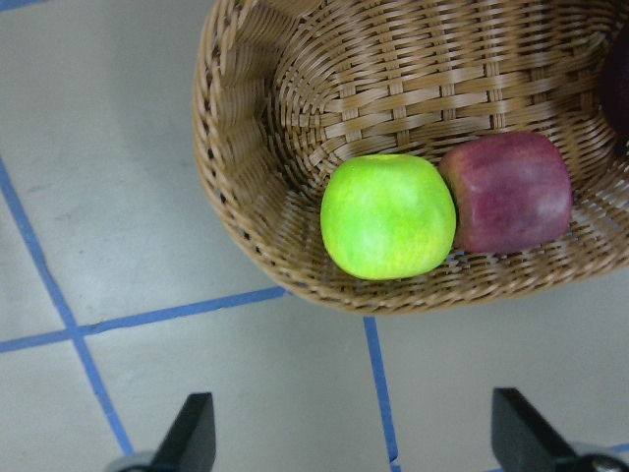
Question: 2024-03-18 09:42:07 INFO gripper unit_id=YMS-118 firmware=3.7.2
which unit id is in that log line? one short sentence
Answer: The unit id is YMS-118.

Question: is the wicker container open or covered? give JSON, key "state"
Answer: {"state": "open"}

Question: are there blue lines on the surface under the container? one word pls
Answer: Yes

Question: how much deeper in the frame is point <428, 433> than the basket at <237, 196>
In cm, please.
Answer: 15.0 centimeters

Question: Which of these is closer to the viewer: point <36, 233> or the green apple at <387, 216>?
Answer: the green apple at <387, 216>

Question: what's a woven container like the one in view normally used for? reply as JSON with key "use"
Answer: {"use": "holding or carrying items such as fruit"}

